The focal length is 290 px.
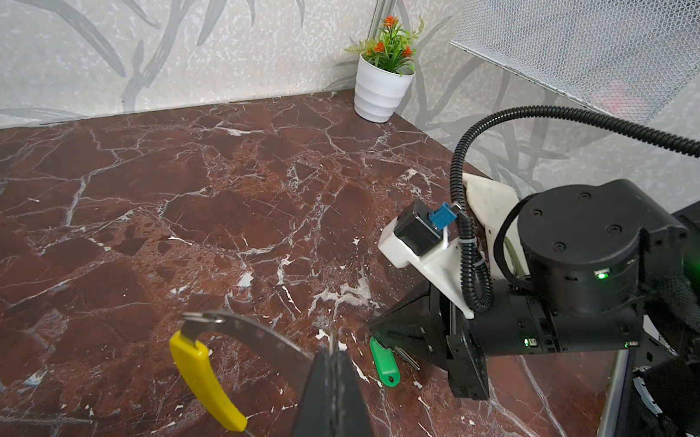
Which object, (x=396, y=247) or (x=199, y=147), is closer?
(x=396, y=247)

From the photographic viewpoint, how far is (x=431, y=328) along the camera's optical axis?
25.6cm

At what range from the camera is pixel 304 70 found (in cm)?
71.5

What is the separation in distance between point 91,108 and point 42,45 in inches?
3.91

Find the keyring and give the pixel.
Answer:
(252, 333)

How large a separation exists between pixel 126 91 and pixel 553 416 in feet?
2.409

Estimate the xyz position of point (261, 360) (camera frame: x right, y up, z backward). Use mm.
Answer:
(-83, -124, -278)

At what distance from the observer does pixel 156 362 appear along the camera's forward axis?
250 millimetres

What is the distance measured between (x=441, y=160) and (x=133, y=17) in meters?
0.614

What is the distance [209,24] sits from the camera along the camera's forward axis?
1.668 feet

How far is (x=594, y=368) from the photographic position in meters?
0.388

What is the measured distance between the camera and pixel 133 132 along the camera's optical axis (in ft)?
1.429

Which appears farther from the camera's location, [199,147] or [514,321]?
[199,147]

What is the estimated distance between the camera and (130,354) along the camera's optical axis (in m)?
0.248

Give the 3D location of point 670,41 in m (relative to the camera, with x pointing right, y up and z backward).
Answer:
(0.459, 0.240, -0.440)

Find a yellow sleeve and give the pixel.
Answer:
(205,387)

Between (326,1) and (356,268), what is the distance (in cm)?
59.2

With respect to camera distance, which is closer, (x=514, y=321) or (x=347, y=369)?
(x=347, y=369)

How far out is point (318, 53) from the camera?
2.357ft
